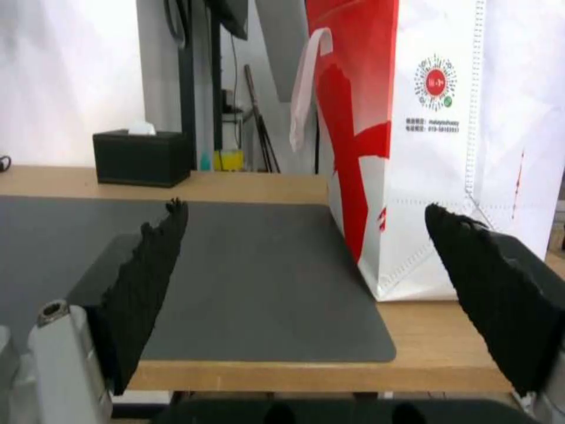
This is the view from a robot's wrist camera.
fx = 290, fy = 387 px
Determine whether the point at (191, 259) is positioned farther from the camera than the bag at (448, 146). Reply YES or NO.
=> YES.
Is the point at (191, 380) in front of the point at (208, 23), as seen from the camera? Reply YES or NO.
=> YES.
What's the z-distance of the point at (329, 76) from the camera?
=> Somewhere near 383 millimeters.
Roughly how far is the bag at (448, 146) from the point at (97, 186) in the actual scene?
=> About 749 millimeters apart.
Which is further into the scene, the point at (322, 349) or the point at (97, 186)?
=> I think the point at (97, 186).
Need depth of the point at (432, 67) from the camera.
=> 312 millimeters.
